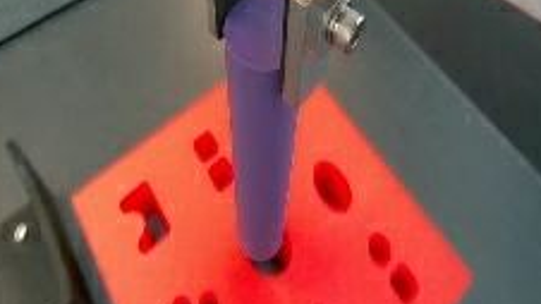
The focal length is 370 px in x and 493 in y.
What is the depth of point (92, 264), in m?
0.332
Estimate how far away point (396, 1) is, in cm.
45.1
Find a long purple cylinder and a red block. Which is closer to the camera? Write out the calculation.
Long purple cylinder: pixel (262, 125), depth ≈ 16.3 cm
Red block: pixel (362, 276), depth ≈ 28.5 cm
Depths: 16.3 < 28.5
Answer: long purple cylinder
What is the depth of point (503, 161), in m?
0.388
